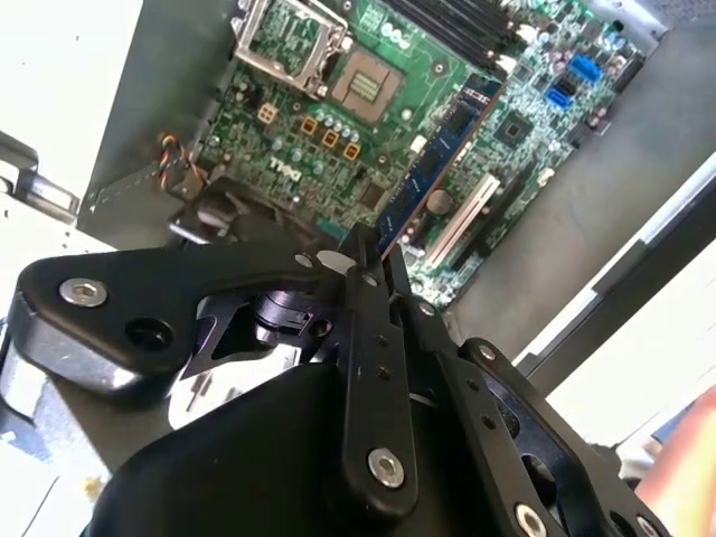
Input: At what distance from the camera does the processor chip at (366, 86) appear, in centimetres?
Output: 31.9 cm
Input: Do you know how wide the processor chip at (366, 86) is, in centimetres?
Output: 4.1 cm
